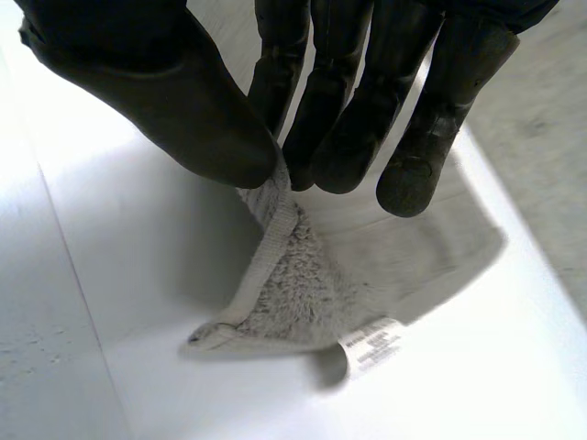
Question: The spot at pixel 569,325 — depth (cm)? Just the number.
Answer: 44.0

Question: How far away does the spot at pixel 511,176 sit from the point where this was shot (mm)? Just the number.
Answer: 507

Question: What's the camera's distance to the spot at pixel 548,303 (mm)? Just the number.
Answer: 434

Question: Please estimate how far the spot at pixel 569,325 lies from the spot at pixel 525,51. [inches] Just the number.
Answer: 14.0

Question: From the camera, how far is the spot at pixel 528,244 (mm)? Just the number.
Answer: 483

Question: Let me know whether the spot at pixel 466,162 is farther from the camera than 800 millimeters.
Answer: nope

